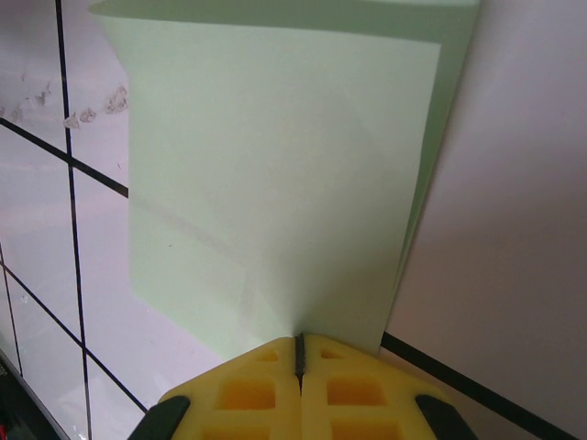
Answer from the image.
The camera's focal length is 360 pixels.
Input: Need depth of the spot at pixel [266, 93] from the camera.
Output: around 0.083 m
Input: Which is more close to camera, the spot at pixel [158, 250] or the spot at pixel [450, 196]?
Output: the spot at pixel [450, 196]
Input: Of the two, the spot at pixel [182, 369] and the spot at pixel [514, 124], which is closest to the camera?
Output: the spot at pixel [514, 124]
Input: Give me the depth of the spot at pixel [133, 189].
Output: around 0.124 m
